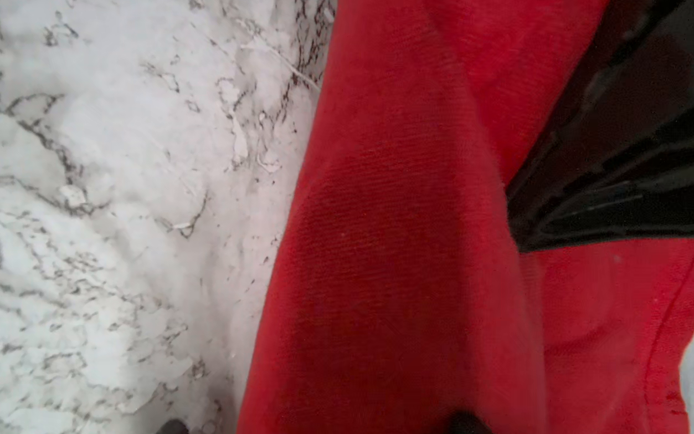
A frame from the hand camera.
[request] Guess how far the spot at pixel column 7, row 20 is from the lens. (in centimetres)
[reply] 8.9
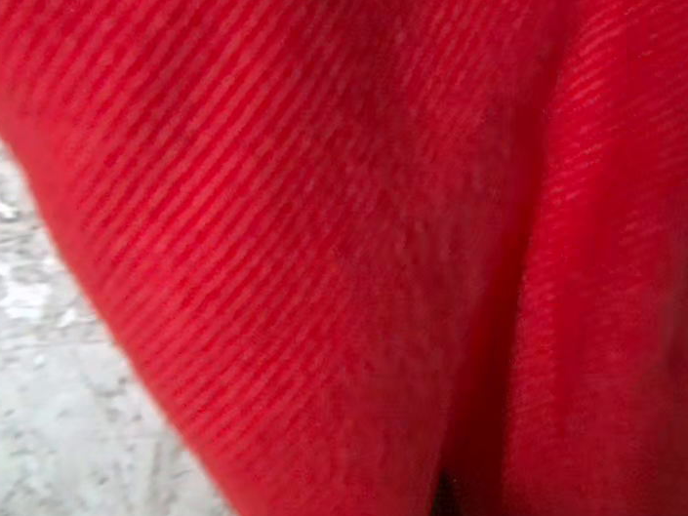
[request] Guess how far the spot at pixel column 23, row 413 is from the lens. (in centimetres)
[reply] 15.7
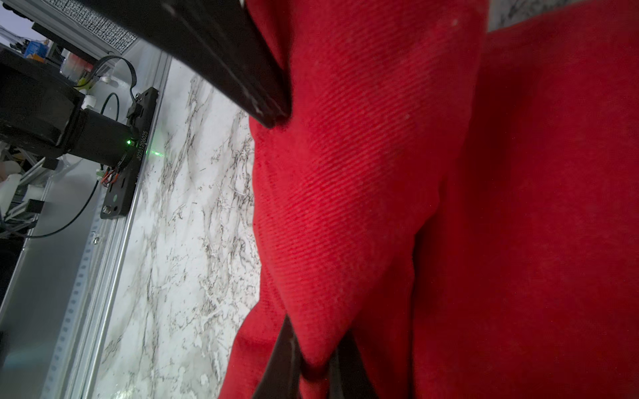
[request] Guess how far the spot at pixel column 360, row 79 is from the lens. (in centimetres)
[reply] 6.0
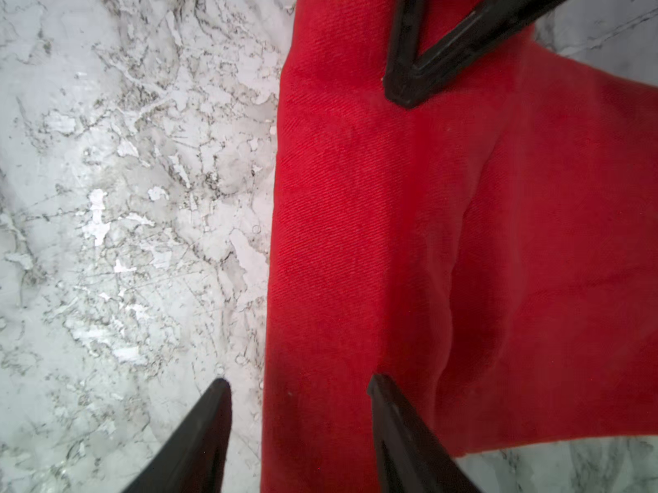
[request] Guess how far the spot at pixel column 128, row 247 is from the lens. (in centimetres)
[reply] 13.6
